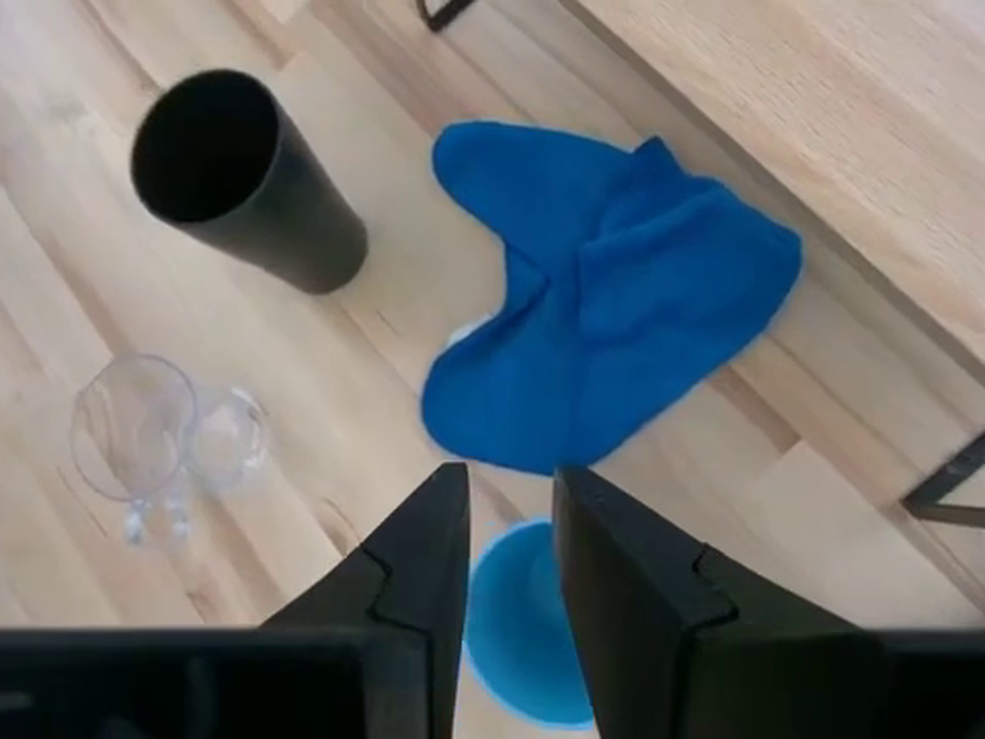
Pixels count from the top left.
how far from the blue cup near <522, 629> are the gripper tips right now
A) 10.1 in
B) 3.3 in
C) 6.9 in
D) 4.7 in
A
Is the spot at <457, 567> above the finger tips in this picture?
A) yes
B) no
B
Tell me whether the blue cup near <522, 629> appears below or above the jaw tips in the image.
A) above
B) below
B
